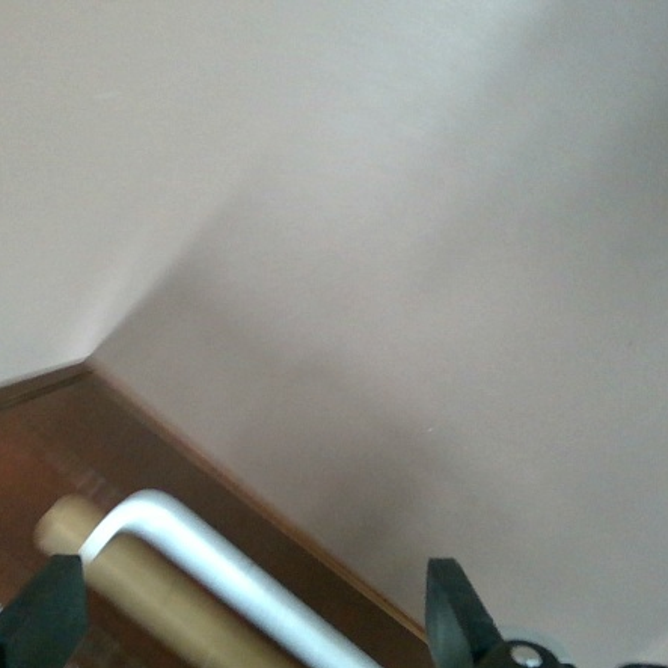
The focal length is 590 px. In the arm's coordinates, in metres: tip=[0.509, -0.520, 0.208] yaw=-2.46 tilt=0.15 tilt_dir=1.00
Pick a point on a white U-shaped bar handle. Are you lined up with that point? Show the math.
White U-shaped bar handle: pixel (151, 516)
Going straight down, the gripper lands at: (323, 417)
Error right in the picture ≈ -0.056 m
Error up in the picture ≈ -0.007 m
Picture right, in the arm's axes = (cos(yaw), sin(yaw)) = (cos(-2.46), sin(-2.46)) = (-0.777, -0.630)
Picture up, in the arm's axes = (-sin(yaw), cos(yaw)) = (0.630, -0.777)
Move = error right * picture right + error up * picture up = -0.056 * (-0.777, -0.630) + (-0.007) * (0.630, -0.777) = (0.039, 0.041) m
Goal = tip + move = (0.509, -0.520) + (0.039, 0.041) = (0.548, -0.479) m
Length of the move = sqrt(0.039^2 + 0.041^2) = 0.057 m
Lined up (within 0.02 m)? 0.057 >= 0.02, so no
